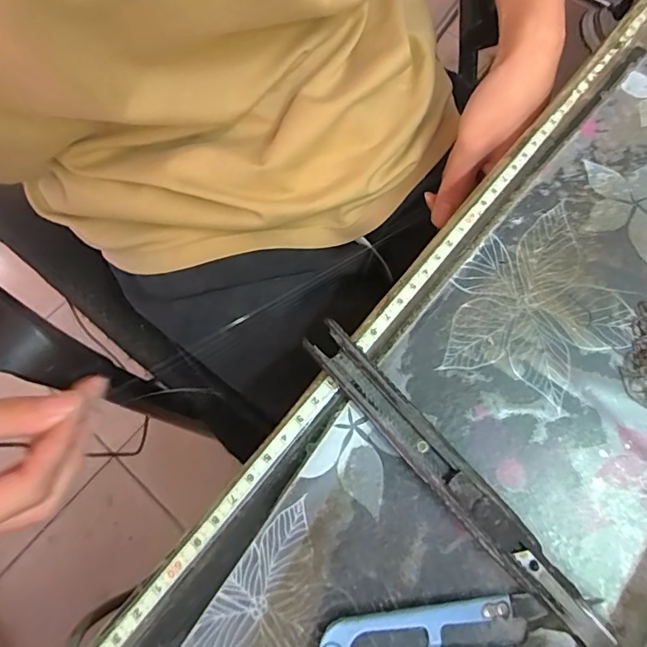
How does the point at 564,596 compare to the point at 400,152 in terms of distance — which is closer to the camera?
the point at 564,596

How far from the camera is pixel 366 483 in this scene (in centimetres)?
20.2

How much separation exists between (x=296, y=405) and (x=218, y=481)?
27.44 inches

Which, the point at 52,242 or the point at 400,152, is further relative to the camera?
the point at 52,242

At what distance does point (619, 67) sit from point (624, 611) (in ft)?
0.926

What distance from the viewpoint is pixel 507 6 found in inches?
10.95

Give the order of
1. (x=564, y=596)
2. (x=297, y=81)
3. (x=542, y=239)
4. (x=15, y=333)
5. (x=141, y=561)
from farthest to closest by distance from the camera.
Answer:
(x=141, y=561) > (x=297, y=81) > (x=15, y=333) > (x=542, y=239) > (x=564, y=596)

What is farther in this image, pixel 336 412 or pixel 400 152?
pixel 400 152

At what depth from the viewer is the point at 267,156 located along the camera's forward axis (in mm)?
315

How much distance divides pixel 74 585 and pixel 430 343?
2.795 ft

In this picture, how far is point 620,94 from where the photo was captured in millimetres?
246

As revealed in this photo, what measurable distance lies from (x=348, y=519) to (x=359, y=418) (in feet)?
0.126

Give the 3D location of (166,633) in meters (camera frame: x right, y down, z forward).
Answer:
(-0.056, 0.112, 0.197)

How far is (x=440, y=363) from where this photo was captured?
213 millimetres

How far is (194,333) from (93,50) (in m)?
0.197

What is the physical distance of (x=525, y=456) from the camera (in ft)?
0.652

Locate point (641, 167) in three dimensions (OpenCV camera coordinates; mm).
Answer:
(173, -84, 232)

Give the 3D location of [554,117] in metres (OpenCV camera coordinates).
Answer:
(0.133, -0.119, 0.248)

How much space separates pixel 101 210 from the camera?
1.141 feet

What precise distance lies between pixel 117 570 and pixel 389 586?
789mm

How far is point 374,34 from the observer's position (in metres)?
0.338

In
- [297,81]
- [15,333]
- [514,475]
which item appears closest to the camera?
[514,475]

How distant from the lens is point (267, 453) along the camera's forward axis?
0.696 feet
